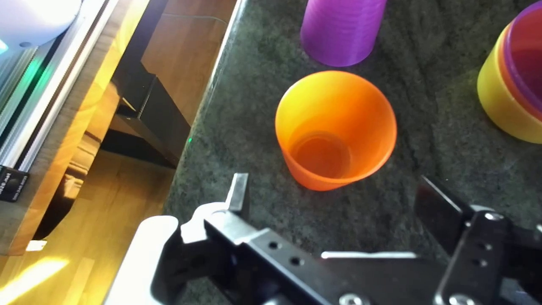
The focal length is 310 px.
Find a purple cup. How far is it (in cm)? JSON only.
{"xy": [341, 35], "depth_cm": 27.2}
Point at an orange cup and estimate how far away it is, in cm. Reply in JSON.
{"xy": [335, 131], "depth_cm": 27.5}
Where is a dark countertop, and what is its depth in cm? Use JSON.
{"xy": [239, 135], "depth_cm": 28.6}
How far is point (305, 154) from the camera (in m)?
0.278
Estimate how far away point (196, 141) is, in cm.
28.5
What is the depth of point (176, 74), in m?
1.332
